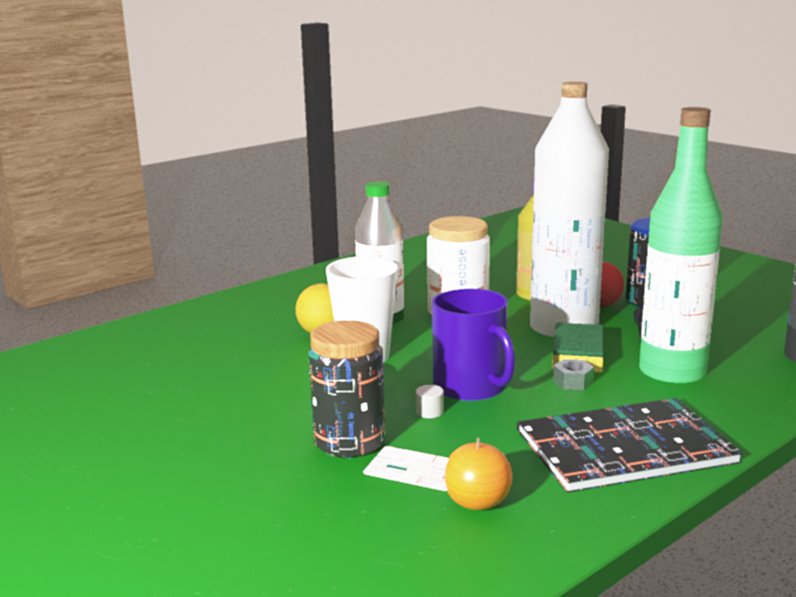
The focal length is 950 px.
Input: Which is farther from the spot the photo was taken from, the spot at pixel 768,468 or the cup at 364,293?
Output: Of the spot at pixel 768,468 and the cup at 364,293, the one sitting further away is the cup at 364,293.
Input: Of the jar at 347,388 and the nut at 573,374, which one is farther from the camera?
Output: Measured from the camera, the farther of the nut at 573,374 and the jar at 347,388 is the nut.
Input: How far from the camera would you say the card at 409,468 is?
Output: Looking through the camera, the card at 409,468 is about 90.7 centimetres away.
Input: So which is further, the spot at pixel 676,173 or the spot at pixel 287,291?
Output: Checking the spot at pixel 676,173 against the spot at pixel 287,291, the farther from the camera turns out to be the spot at pixel 287,291.
